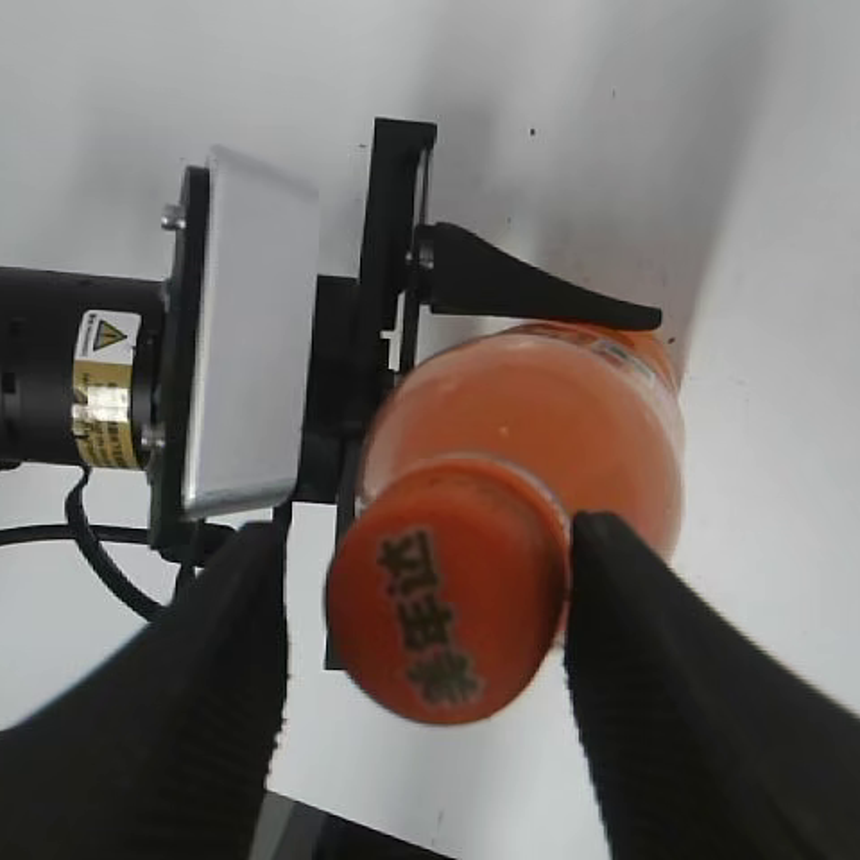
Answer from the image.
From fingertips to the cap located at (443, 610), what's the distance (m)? 0.018 meters.
